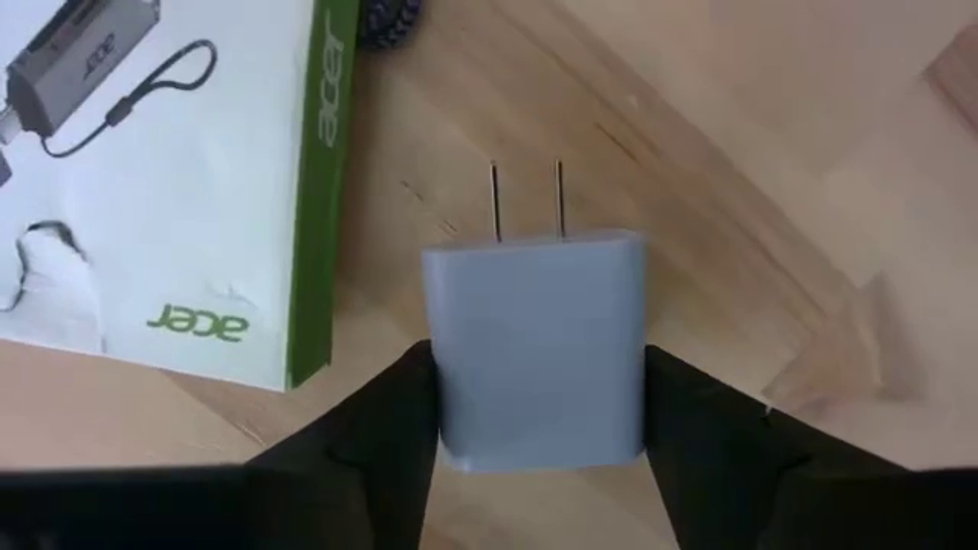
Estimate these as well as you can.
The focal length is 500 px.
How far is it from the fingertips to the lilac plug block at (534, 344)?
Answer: It measures 19 millimetres.
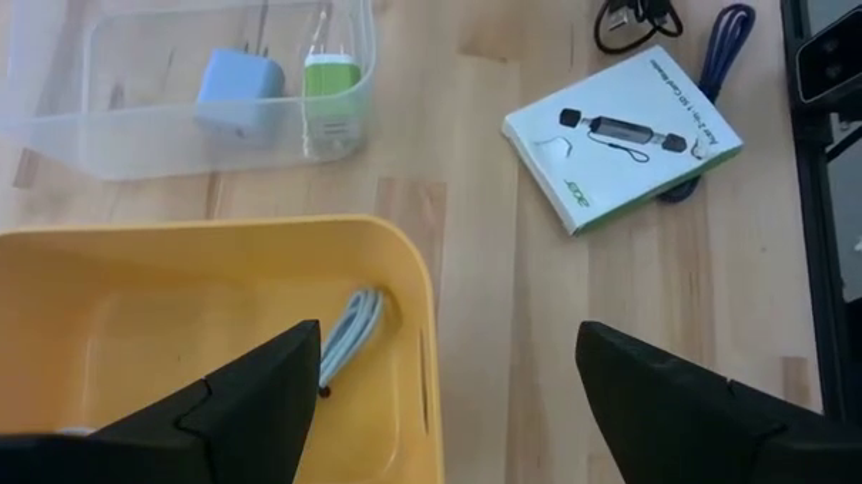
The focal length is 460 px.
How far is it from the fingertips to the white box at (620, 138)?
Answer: It measures 228 millimetres.
